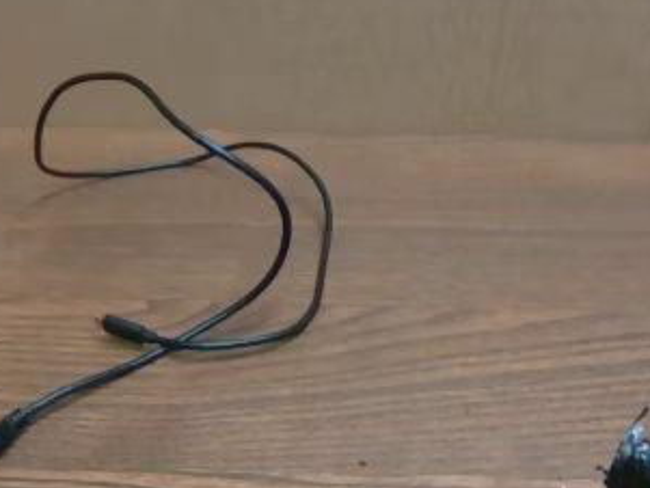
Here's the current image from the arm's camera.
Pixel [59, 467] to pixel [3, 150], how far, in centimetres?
35.5
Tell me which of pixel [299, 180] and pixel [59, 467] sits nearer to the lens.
pixel [59, 467]
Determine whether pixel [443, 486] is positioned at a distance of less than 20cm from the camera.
No
